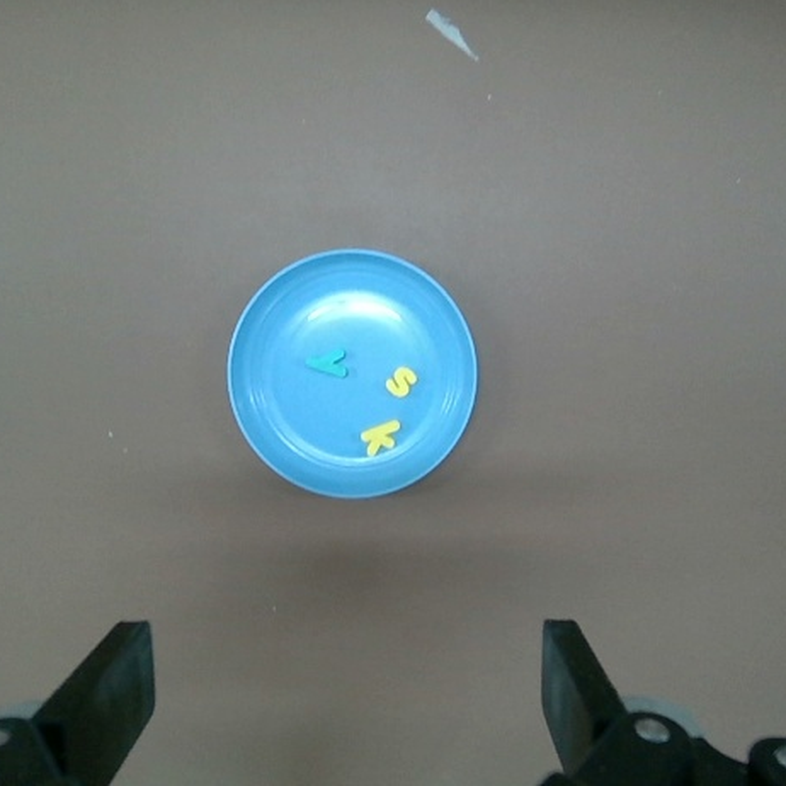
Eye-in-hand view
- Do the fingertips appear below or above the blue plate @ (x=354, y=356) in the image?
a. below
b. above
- a
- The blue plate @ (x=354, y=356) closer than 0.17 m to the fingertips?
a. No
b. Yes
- a
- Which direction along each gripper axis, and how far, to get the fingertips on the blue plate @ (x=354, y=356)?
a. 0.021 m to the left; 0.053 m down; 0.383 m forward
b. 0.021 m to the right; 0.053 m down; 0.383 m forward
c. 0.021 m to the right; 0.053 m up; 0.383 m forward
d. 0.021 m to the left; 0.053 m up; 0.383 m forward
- d
